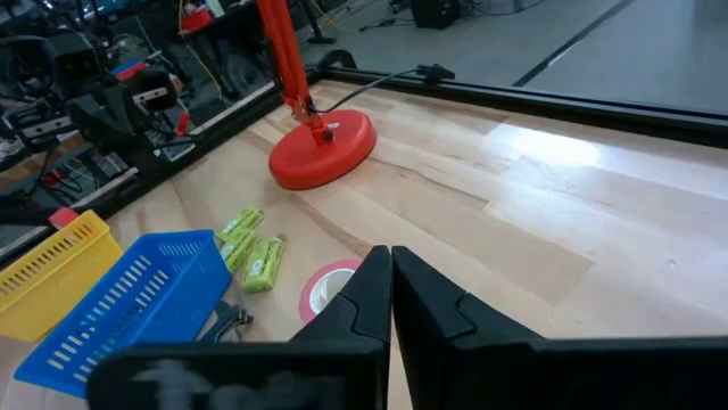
Q1. Which way and how far, on each of its three axes, should the hand travel to reach the blue basket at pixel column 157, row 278?
A1. 224 millimeters to the left, 149 millimeters down, 235 millimeters forward

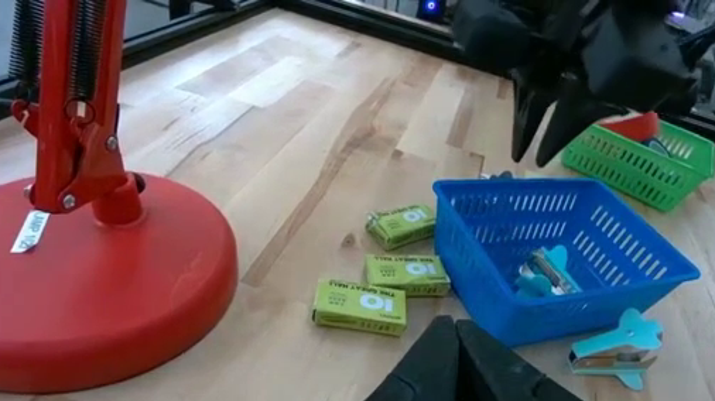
Q2. Which way and how far, on each of its three axes, should the hand travel to reach the teal staple remover at pixel column 616, row 353?
A2. 130 millimeters to the right, 112 millimeters down, 176 millimeters forward

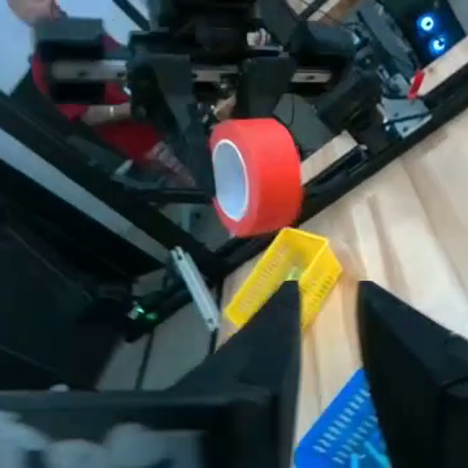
Q3. Which way and how far, on each of its three axes, should the hand travel to reach the red tape roll?
A3. 29 millimeters to the left, 19 millimeters up, 93 millimeters forward

